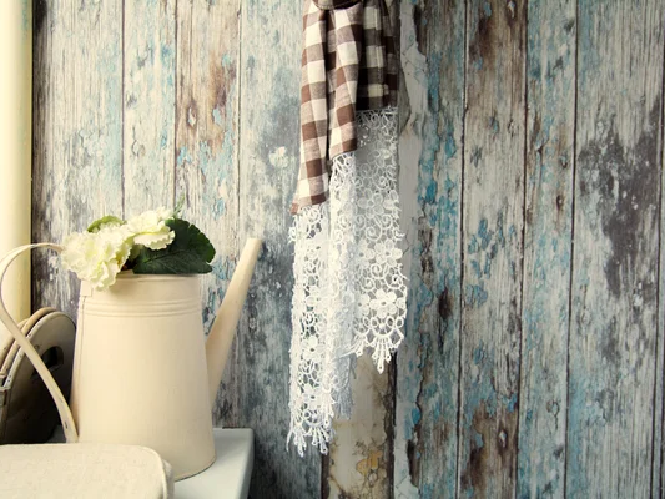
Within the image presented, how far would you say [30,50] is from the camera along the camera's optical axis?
1.02 metres

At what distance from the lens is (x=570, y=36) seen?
3.40 feet

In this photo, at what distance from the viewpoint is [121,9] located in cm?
104

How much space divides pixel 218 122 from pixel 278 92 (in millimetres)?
139

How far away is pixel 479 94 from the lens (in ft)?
3.44

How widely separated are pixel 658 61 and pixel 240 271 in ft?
3.14

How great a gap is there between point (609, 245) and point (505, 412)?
0.42 meters

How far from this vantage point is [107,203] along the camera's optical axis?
1.05 metres

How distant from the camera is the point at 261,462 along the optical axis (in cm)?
106

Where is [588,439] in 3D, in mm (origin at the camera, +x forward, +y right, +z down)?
(1051, 543, 404)

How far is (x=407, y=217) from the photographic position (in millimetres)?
1053

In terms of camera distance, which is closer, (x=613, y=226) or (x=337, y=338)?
(x=337, y=338)

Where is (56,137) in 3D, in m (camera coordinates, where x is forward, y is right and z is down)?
(1.04, -0.57, -0.23)

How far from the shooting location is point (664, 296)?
3.41 ft

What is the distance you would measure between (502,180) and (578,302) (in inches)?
12.0

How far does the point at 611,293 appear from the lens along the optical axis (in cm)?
104

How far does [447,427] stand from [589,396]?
308 millimetres

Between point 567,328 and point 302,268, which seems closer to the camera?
point 302,268

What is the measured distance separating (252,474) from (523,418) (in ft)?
1.92

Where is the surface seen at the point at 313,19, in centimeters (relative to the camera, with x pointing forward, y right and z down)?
(85, -3, -39)

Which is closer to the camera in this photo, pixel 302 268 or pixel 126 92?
pixel 302 268
